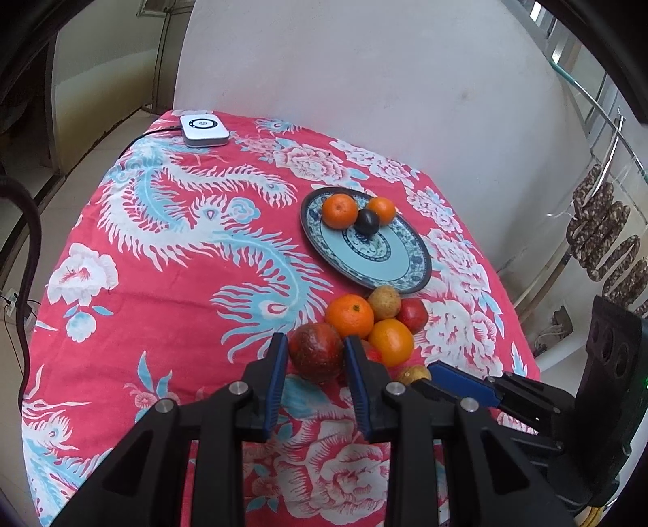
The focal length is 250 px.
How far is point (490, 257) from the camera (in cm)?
84.3
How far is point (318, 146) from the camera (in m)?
0.36
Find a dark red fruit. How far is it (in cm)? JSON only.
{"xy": [316, 350], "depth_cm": 11.6}
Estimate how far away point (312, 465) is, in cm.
11.4
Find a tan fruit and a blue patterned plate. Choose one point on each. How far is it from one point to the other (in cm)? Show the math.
Tan fruit: at (383, 300), depth ≈ 17.1 cm
Blue patterned plate: at (395, 257), depth ≈ 24.8 cm
Offset across the image ≈ 5.2 cm
Depth offset = 24.8 - 17.1 = 7.7 cm
Total distance = √(offset across the image² + depth offset²) = √(5.2² + 7.7²) = 9.3 cm
